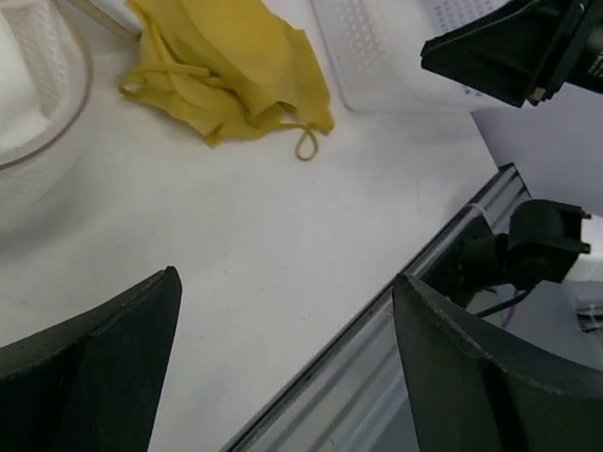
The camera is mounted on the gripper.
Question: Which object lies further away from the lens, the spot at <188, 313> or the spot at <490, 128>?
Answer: the spot at <490, 128>

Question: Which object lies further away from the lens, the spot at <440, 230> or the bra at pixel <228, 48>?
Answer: the spot at <440, 230>

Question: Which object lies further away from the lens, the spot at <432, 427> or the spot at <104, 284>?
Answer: the spot at <104, 284>

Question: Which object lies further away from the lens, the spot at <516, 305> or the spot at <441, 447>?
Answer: the spot at <516, 305>

